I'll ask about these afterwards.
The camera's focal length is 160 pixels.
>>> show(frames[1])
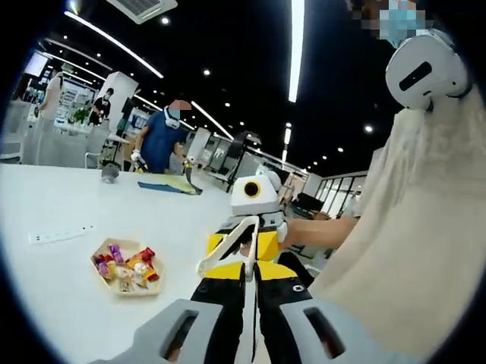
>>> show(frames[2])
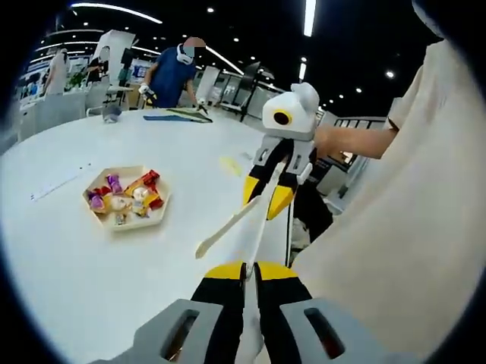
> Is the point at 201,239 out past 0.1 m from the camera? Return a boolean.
True
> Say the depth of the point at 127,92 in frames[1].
Roughly 3.33 m
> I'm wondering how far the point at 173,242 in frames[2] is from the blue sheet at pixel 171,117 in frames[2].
Roughly 1.00 m
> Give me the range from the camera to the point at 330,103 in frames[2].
Roughly 4.67 m
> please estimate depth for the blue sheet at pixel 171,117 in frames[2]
Roughly 0.96 m
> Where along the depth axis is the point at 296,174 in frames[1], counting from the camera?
Roughly 5.62 m
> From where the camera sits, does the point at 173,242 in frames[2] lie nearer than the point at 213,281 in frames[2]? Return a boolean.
False
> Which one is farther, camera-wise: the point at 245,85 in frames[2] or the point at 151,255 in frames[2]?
The point at 245,85 in frames[2]
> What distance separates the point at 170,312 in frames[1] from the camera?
Roughly 0.04 m
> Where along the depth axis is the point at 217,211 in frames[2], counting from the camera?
Roughly 0.39 m
